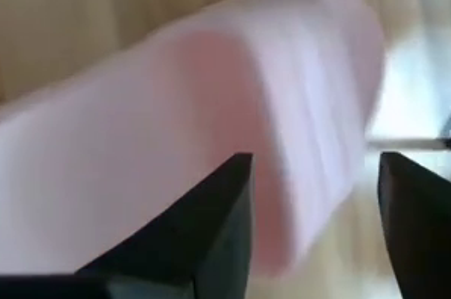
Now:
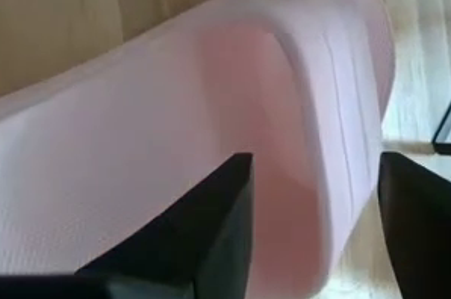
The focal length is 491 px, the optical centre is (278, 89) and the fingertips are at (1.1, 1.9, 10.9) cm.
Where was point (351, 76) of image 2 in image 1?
[322, 81]
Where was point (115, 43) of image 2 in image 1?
[103, 56]
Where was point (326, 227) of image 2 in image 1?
[291, 222]
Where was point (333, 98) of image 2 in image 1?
[299, 104]
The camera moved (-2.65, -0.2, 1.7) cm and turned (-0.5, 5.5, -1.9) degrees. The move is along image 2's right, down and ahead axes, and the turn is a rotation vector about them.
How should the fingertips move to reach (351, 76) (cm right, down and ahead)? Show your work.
In image 1: (322, 81)
Lens distortion: small
With the camera's turn undone = (322, 81) rotated by (0.5, -5.5, 1.9) degrees = (275, 77)
Parallax in x = 275 - 351 = -76 px
Pixels from centre = 275 - 278 = -3 px
Depth = (focal length * move right - pixels from centre * move ahead) / parallax = (491 * (-2.65) - (-3) * 1.7) / (-76) = (-1301.15 - (-5.1)) / (-76) = -1296.05 / (-76) = 17.1 cm
Right of the camera = (x - centre x) * depth / focal length = (351 - 278) * 17.1 / 491 = 2.5 cm
Down from the camera = (y - centre y) * depth / focal length = (76 - 89) * 17.1 / 491 = -0.5 cm
Offset = (right, down, depth) - fingertips = (2.5, -0.5, 17.1) - (1.1, 1.9, 10.9) = (1.4, -2.4, 6.2) cm
Between the fingers? no
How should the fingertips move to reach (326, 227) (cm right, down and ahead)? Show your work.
In image 1: (291, 222)
Lens distortion: small
With the camera's turn undone = (291, 222) rotated by (0.5, -5.5, 1.9) degrees = (239, 217)
Parallax in x = 239 - 326 = -87 px
Pixels from centre = 239 - 278 = -39 px
Depth = (focal length * move right - pixels from centre * move ahead) / parallax = (491 * (-2.65) - (-39) * 1.7) / (-87) = (-1301.15 - (-66.3)) / (-87) = -1234.85 / (-87) = 14.2 cm
Right of the camera = (x - centre x) * depth / focal length = (326 - 278) * 14.2 / 491 = 1.4 cm
Down from the camera = (y - centre y) * depth / focal length = (227 - 89) * 14.2 / 491 = 4.0 cm
Offset = (right, down, depth) - fingertips = (1.4, 4.0, 14.2) - (1.1, 1.9, 10.9) = (0.3, 2.1, 3.3) cm
Between the fingers? no
